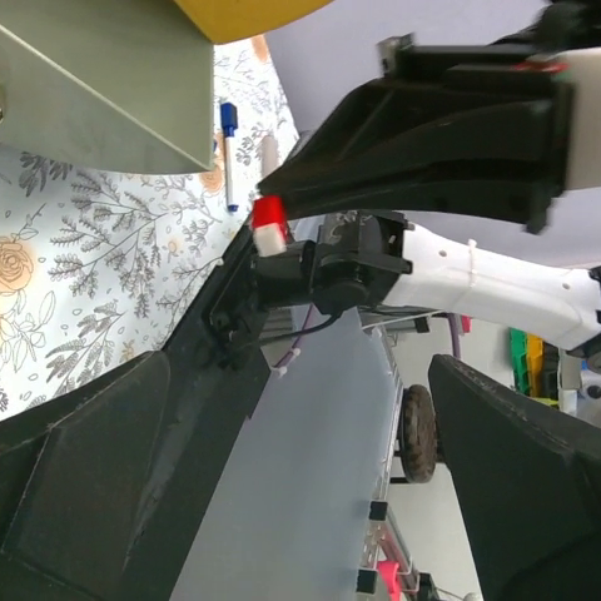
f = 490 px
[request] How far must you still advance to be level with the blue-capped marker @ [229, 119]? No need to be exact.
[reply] around 35 cm
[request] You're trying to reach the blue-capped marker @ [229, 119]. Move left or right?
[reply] left
